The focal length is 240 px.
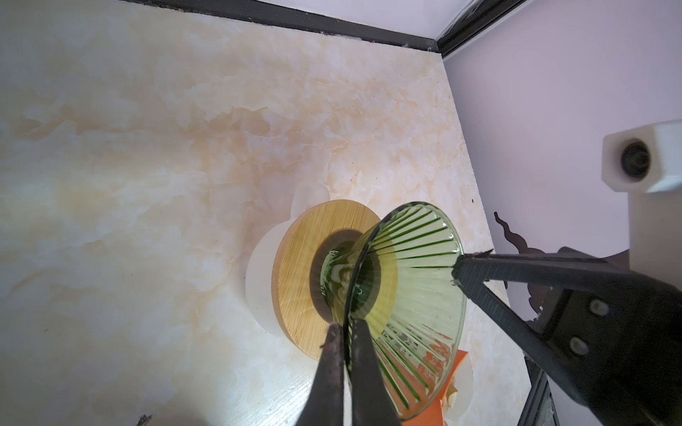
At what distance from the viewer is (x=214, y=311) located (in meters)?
0.20

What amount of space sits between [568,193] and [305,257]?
0.55 metres

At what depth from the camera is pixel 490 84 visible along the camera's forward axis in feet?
1.66

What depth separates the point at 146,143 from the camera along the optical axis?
18.7 cm

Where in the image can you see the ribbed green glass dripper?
(416, 258)

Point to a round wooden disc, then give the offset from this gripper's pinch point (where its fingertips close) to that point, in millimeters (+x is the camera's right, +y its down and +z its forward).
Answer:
[295,265], offset (-29, -16, 48)

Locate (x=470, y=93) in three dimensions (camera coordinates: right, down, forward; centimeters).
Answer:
(28.4, -23.2, 53.9)

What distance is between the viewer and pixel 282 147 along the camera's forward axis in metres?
0.26

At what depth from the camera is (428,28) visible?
0.48 meters

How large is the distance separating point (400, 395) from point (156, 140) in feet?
0.78

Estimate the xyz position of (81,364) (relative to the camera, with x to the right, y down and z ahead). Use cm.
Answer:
(-16.9, 9.7, 15.2)

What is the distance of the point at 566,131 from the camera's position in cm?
43.5

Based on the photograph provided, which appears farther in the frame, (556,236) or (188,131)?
(556,236)

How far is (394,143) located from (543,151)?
1.080 feet

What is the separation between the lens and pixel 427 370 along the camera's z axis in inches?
5.28

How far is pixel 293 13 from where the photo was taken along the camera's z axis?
304 millimetres

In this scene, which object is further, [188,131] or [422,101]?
[422,101]

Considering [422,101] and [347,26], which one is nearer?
[347,26]

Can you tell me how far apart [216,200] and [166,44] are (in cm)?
13.2
